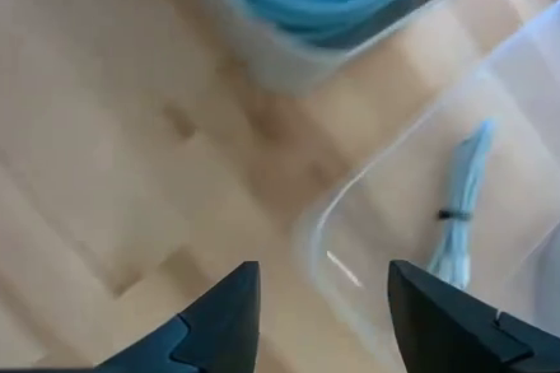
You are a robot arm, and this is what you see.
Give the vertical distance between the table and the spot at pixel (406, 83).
0.0 cm
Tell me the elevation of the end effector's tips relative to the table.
12.8 cm
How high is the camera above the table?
23.2 cm
